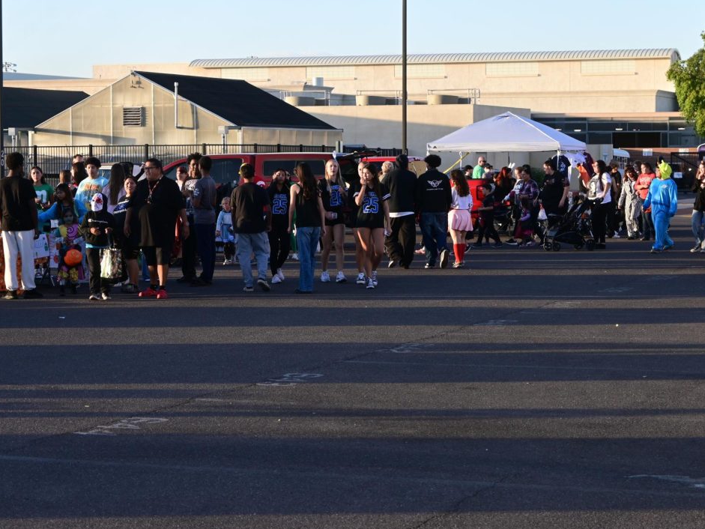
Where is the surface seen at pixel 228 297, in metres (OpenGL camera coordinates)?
(-1.68, -0.44, -16.34)

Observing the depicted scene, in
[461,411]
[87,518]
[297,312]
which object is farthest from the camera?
[297,312]

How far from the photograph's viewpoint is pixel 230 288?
17603mm

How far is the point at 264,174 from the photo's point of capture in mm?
24850

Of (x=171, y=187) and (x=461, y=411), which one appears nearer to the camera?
(x=461, y=411)

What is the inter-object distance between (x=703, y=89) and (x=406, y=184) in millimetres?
45620

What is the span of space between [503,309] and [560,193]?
9877 mm

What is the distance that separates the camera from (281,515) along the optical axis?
608 cm

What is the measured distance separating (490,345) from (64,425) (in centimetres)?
502

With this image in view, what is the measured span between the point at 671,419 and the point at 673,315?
20.1 ft

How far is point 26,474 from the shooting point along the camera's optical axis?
694 centimetres

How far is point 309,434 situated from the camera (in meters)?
7.99

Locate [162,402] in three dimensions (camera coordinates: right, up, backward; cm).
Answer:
(-142, -103, -907)

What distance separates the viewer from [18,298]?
1619 centimetres

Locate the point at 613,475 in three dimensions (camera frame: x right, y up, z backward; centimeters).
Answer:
(149, -120, -690)

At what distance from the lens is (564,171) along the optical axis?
26032 millimetres

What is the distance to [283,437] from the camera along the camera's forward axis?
7898 mm

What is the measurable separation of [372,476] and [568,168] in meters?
23.3

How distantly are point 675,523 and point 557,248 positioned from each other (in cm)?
1891

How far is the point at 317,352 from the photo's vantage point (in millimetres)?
11515

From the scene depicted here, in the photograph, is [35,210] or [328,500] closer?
[328,500]

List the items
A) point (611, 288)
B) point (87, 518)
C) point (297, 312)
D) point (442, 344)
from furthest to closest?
point (611, 288) > point (297, 312) > point (442, 344) > point (87, 518)

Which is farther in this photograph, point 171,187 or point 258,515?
point 171,187
